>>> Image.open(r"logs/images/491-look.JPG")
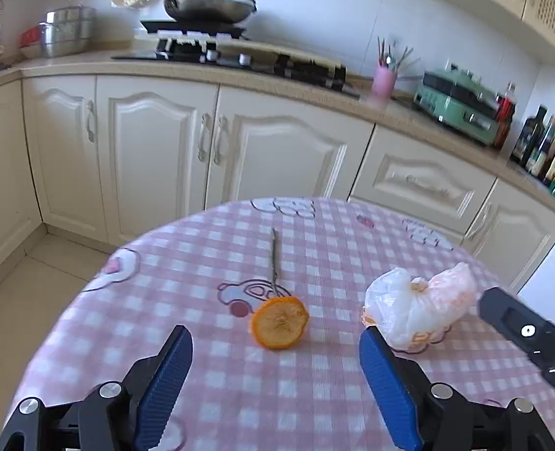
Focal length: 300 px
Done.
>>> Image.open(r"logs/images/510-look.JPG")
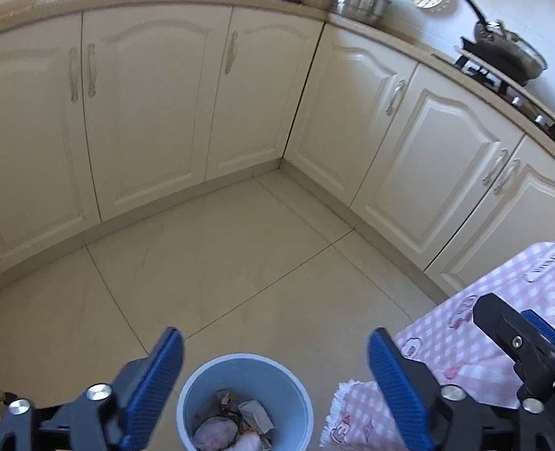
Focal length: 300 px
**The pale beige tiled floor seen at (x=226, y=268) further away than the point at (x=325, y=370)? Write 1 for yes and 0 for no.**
1

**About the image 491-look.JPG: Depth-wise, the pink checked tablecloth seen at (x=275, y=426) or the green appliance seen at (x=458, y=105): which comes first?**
The pink checked tablecloth.

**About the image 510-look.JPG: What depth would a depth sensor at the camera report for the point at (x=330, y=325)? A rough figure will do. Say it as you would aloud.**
Thirty-seven inches.

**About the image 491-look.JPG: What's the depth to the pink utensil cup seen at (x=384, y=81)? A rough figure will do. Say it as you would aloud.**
Thirty-nine inches.

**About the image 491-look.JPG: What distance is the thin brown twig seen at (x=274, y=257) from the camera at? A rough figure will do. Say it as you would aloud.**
Eleven inches.

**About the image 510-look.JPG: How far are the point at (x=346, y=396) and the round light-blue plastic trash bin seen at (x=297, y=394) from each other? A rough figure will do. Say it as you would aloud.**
Five inches.

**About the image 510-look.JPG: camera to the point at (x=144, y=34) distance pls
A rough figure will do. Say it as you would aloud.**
Twenty-four inches.

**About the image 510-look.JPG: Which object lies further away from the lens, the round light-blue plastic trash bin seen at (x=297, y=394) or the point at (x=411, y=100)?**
The point at (x=411, y=100).

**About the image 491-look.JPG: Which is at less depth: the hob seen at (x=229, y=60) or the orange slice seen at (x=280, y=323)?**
The orange slice.

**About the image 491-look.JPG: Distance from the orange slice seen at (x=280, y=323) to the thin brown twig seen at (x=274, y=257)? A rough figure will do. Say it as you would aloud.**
Four inches.

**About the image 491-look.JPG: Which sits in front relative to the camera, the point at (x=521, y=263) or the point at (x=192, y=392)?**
The point at (x=192, y=392).

